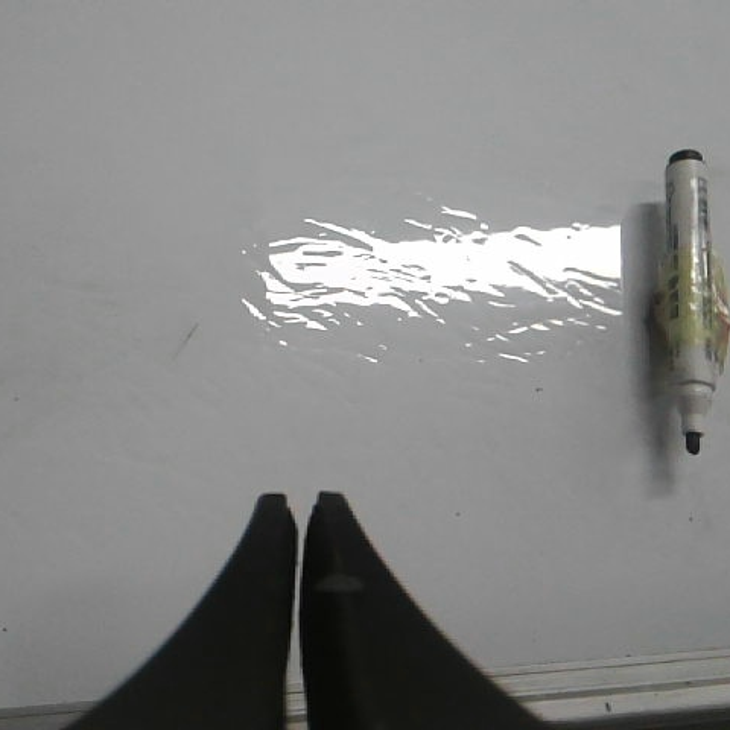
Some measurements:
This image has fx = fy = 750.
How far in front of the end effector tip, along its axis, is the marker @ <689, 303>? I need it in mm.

About 173mm, forward only.

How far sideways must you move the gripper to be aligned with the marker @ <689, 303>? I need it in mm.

150mm right, roughly.

